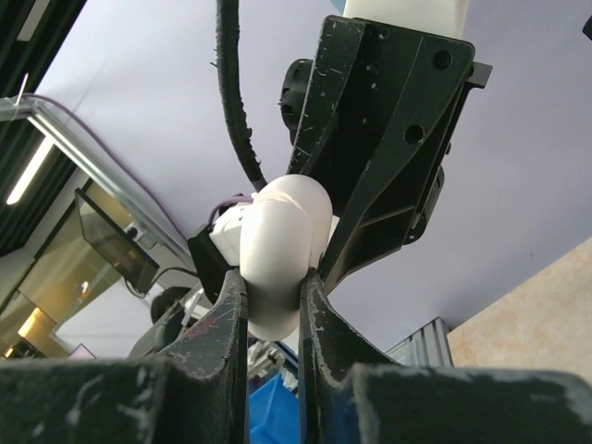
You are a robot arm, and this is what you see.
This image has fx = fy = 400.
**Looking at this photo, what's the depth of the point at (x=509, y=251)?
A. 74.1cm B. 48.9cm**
A

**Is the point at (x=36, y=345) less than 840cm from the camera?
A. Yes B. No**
A

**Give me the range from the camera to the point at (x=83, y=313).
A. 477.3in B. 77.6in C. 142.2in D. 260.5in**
C

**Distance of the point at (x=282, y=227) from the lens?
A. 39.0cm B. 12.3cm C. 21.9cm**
B

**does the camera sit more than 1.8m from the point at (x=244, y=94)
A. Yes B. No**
B

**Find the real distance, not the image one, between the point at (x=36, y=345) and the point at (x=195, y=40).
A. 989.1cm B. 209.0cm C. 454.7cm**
C

